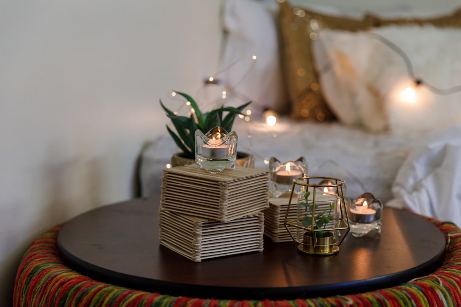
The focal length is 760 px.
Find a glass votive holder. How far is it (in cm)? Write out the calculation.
Location: (215, 149)
Endpoints: (210, 172), (221, 127)
Apparent size = sqrt((221 - 210)^2 + (172 - 127)^2) = 46 px
Physical size ≈ 6.3 cm
Depth = focal length * physical size / apparent size = 760 * 6.3 / 46 = 104.1 cm
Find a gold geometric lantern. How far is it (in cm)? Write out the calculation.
Location: (318, 215)
Endpoints: (318, 254), (319, 176)
Apparent size = sqrt((319 - 318)^2 + (254 - 176)^2) = 78 px
Physical size ≈ 10.5 cm
Depth = focal length * physical size / apparent size = 760 * 10.5 / 78 = 102.3 cm
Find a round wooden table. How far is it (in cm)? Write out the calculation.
Location: (245, 273)
Endpoints: (60, 251), (439, 265)
Apparent size = sqrt((439 - 60)^2 + (265 - 251)^2) = 379 px
Physical size ≈ 48.8 cm
Depth = focal length * physical size / apparent size = 760 * 48.8 / 379 = 97.9 cm
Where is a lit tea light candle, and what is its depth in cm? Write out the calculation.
Location: (286, 175)
Endpoints: (272, 178), (302, 172)
Apparent size = sqrt((302 - 272)^2 + (178 - 172)^2) = 31 px
Physical size ≈ 4.6 cm
Depth = focal length * physical size / apparent size = 760 * 4.6 / 31 = 112.8 cm
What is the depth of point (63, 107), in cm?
123.5
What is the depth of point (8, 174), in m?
1.100
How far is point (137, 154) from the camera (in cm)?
161.7
